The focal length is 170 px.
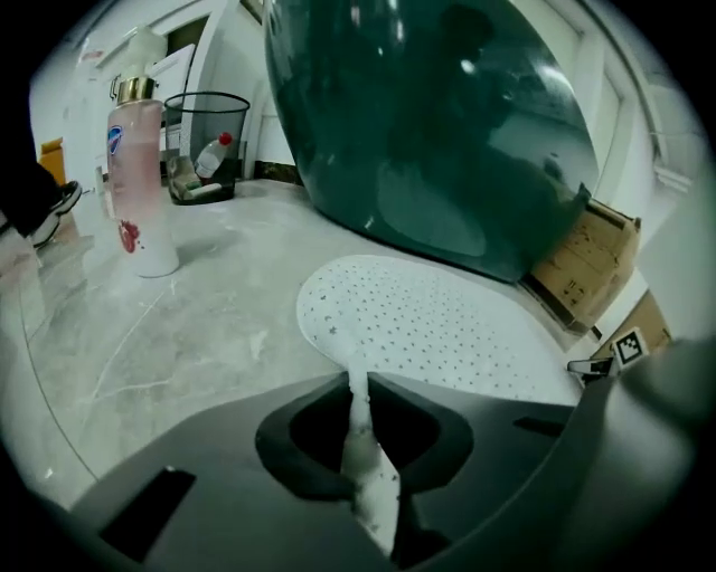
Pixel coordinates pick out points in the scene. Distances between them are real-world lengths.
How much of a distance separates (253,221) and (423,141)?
1.147 feet

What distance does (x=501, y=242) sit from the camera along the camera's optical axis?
0.376 meters

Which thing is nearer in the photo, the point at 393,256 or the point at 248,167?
the point at 393,256

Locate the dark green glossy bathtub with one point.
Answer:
(448, 134)

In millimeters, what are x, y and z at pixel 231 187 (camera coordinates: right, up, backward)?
(-371, 294, -386)

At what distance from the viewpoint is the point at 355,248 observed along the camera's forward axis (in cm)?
30.9

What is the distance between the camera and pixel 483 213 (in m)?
0.318

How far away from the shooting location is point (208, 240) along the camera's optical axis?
0.673 feet

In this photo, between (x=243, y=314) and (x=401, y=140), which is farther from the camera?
(x=401, y=140)

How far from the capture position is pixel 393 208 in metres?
0.320

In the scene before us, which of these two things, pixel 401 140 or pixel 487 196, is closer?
pixel 401 140

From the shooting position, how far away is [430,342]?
0.493ft

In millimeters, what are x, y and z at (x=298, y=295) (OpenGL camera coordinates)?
(-62, -10, -172)

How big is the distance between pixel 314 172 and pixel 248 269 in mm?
282

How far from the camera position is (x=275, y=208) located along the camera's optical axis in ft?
1.282

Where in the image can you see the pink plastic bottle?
(139, 189)

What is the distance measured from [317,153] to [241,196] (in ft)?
1.006

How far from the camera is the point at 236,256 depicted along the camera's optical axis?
196 millimetres

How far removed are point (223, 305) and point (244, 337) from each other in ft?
0.147
